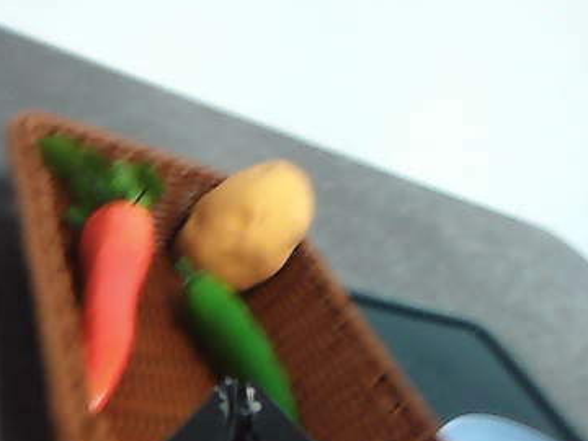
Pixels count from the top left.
(1) how far do I still have to push forward to be even with the wicker basket seen at x=363, y=412
Give it in cm. Answer in JSON.
Solution: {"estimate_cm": 21.0}
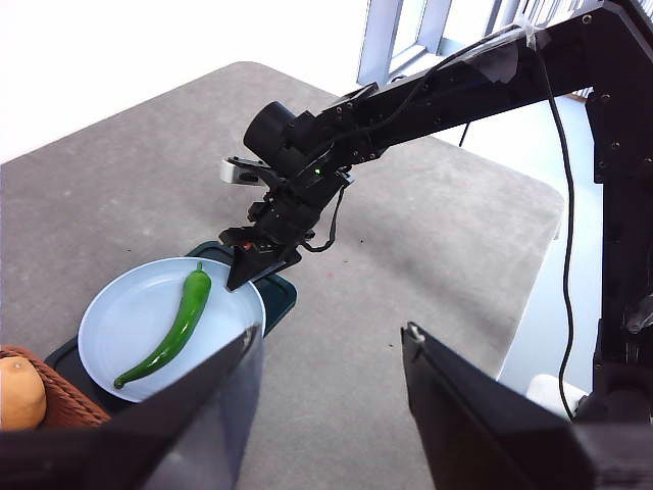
(2) how far do I still have to push forward to be even with the wicker basket seen at x=68, y=408
Give it in cm. Answer in JSON.
Solution: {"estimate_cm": 22.5}
